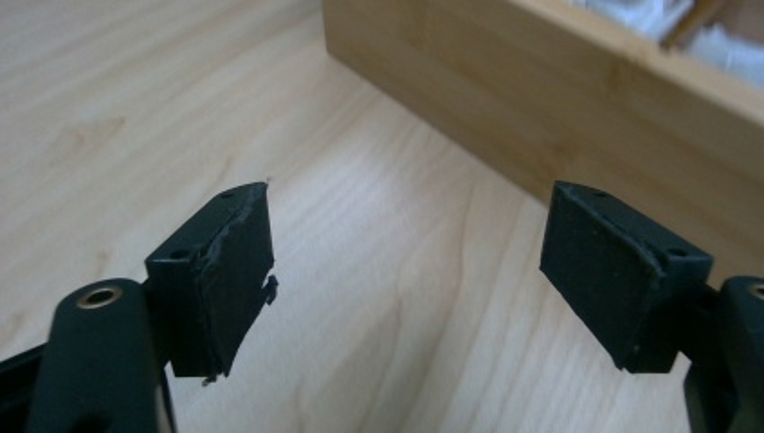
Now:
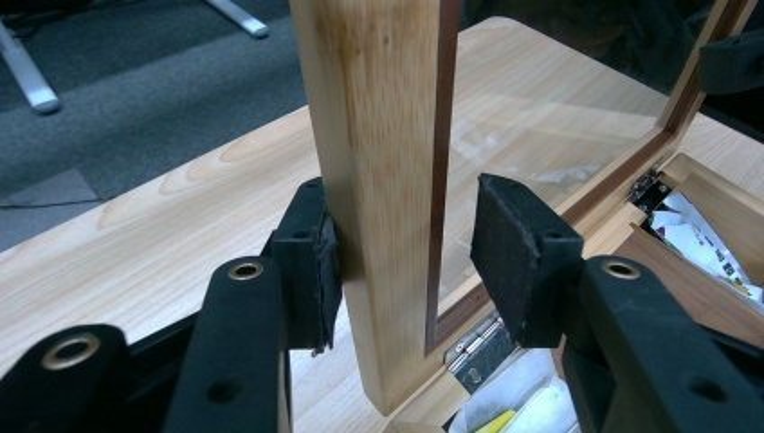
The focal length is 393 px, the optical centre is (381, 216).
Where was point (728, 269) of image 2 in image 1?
out of view
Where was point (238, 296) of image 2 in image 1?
on the gripper
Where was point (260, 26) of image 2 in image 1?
out of view
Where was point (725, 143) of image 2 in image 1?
out of view
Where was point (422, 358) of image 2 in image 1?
out of view
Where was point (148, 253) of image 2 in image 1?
out of view
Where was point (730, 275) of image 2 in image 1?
out of view
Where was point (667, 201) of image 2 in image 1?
out of view
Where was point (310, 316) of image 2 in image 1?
on the gripper
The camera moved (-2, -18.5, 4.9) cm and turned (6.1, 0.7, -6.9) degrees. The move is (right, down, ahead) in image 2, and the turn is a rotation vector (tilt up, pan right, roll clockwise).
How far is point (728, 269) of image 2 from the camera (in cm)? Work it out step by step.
Same point in image 1: out of view, so can't triangulate
Depth ≈ 21.2 cm
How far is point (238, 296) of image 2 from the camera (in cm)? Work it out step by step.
Same point in image 1: it moves with the camera, so can't triangulate
Depth ≈ 6.7 cm
